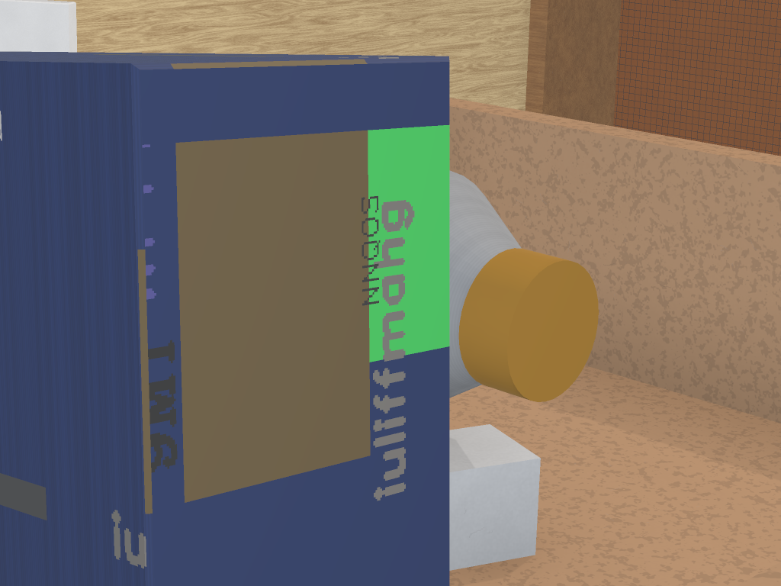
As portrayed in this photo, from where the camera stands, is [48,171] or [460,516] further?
[460,516]

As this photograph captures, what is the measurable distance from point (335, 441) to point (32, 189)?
0.177 ft

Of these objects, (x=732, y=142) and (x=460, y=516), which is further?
(x=732, y=142)

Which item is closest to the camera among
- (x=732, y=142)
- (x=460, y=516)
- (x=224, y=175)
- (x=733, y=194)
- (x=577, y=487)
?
(x=224, y=175)

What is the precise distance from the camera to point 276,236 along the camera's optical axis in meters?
0.227

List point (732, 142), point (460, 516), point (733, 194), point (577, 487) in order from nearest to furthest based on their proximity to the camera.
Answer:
point (460, 516) → point (577, 487) → point (733, 194) → point (732, 142)

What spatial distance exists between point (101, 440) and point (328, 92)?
0.182 feet

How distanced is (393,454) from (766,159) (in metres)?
0.255

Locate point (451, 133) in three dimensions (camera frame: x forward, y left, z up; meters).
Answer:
(0.545, -0.020, 0.051)

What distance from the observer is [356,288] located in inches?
9.41

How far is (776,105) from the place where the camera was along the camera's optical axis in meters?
3.818

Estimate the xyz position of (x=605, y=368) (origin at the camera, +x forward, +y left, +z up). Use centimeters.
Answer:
(51.8, -6.5, -2.3)

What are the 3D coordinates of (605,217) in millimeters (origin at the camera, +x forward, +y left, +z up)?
(508, -64, 22)

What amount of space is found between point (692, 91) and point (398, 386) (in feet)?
12.483

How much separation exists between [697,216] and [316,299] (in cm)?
27.1

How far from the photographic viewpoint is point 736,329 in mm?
483

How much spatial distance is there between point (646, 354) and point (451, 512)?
148mm

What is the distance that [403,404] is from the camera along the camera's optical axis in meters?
0.248

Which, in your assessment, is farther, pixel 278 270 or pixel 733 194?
pixel 733 194

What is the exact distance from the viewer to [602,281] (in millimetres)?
513

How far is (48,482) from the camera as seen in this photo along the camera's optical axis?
232 millimetres

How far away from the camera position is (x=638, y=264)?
1.649ft

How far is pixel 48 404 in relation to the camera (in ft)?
0.753
